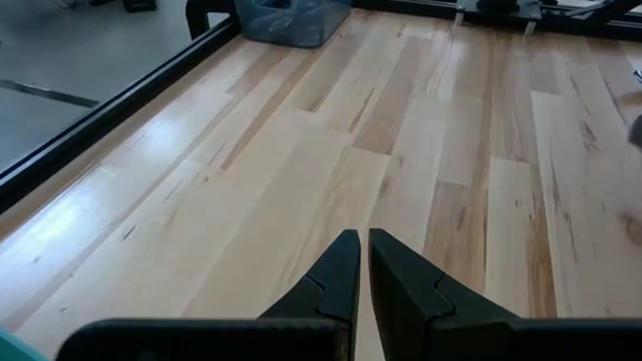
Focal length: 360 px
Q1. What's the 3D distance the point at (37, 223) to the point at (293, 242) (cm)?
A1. 19.9 cm

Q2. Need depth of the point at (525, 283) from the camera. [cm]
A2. 23.5 cm

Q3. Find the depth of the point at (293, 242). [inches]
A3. 10.4 in

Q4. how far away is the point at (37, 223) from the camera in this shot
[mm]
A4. 282 mm

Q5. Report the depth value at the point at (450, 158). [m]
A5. 0.331 m

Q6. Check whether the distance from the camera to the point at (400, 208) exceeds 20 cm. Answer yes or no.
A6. yes

